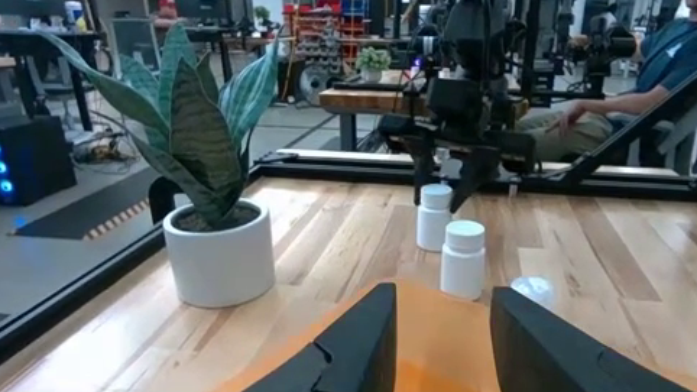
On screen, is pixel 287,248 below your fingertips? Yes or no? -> no
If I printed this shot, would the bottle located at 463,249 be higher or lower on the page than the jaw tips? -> higher
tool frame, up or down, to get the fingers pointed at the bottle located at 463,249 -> down
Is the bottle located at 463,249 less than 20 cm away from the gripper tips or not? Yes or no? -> no
